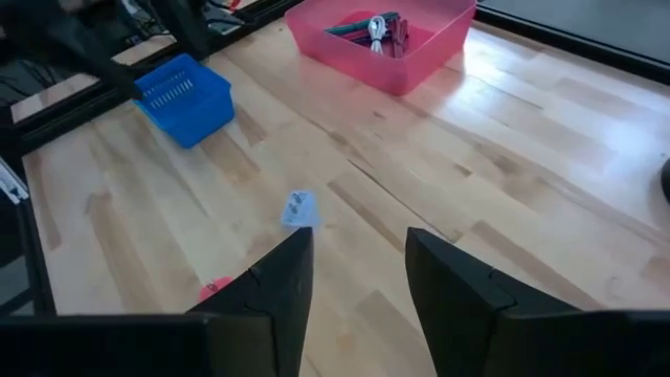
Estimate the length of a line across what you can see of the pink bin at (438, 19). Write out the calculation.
Actual span ≈ 26.3 cm
Opposite edges: (298, 47), (461, 47)
Span in pixels = 461 − 298 = 163 px
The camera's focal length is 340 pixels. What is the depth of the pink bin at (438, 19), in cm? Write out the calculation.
Depth = focal length × actual span ÷ span in pixels = 340 × 26.3 ÷ 163 = 54.9 cm
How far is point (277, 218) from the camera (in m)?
0.40
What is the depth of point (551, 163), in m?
0.38
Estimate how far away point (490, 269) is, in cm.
7.6
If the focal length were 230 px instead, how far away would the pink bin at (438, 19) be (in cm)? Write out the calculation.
Depth = focal length × actual span ÷ span in pixels = 230 × 26.3 ÷ 163 = 37.1 cm
